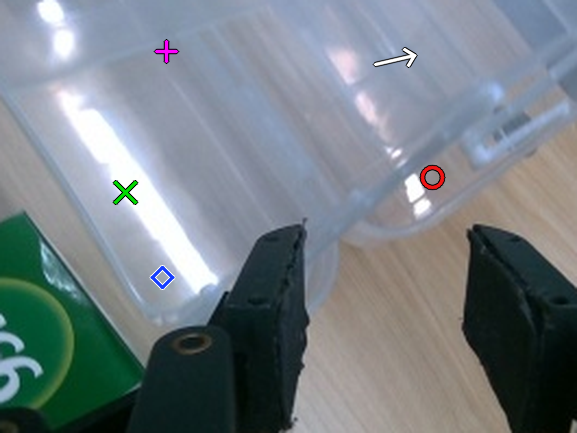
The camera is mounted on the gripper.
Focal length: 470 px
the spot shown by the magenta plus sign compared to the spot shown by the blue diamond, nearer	The spot shown by the blue diamond.
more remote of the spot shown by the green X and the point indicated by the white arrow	The point indicated by the white arrow.
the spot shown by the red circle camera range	35.1 cm.
